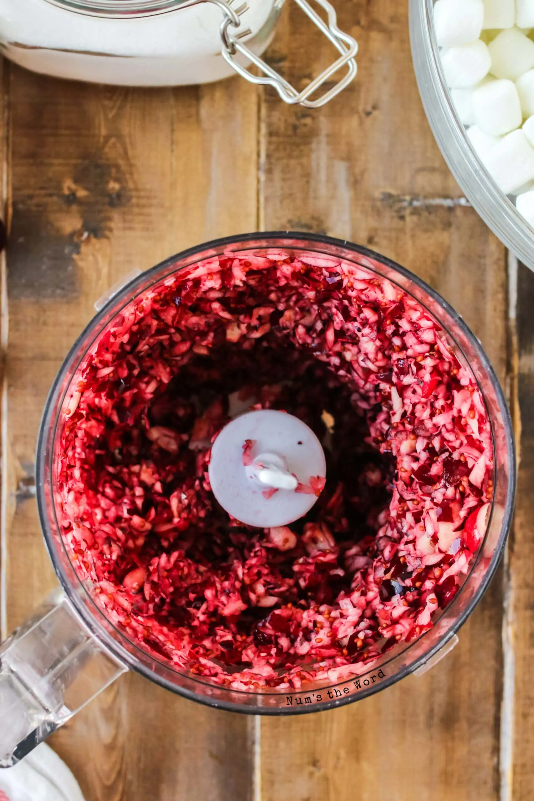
The breadth of the white marshmallow at (497, 107) is about 1.2cm.
The white plastic center cap is approximately 3.2cm in width.
Taking depth into account, the white marshmallow at (497, 107) and the white plastic center cap at (267, 468) are 11.3cm apart.
Looking through the camera, the white plastic center cap is about 28.8cm away.
